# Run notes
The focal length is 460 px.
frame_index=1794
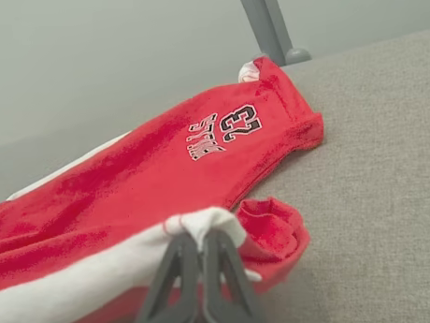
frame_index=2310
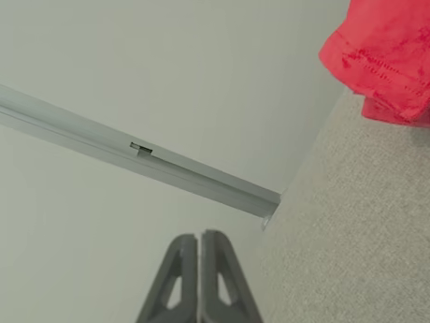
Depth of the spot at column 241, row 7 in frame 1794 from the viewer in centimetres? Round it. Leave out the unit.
78
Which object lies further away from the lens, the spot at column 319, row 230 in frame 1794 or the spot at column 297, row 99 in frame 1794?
spot at column 297, row 99 in frame 1794
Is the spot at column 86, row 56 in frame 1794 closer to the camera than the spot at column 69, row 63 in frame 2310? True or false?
false
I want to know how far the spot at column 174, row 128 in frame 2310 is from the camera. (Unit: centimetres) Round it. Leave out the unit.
73
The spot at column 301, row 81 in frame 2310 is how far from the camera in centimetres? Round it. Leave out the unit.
72
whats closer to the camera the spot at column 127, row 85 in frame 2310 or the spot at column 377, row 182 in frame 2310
spot at column 377, row 182 in frame 2310
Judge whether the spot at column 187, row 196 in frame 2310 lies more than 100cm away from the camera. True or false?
false
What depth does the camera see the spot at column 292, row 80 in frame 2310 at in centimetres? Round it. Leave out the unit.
71
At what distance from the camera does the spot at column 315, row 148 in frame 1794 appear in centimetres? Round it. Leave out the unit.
33
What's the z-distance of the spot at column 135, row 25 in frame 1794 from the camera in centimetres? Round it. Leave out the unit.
84
